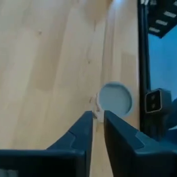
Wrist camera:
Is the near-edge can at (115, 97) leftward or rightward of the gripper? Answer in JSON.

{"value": "right"}

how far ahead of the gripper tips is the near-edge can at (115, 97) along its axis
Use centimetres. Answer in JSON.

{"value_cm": 15.7}

